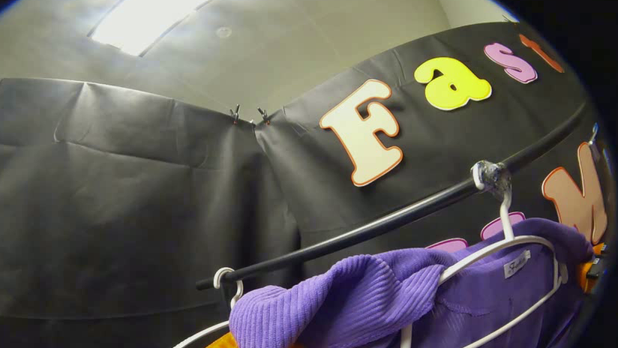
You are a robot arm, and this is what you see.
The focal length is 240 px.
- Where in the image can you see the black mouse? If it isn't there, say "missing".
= missing
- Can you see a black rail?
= yes
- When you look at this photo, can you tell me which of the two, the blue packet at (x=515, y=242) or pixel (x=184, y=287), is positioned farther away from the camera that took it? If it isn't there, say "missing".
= missing
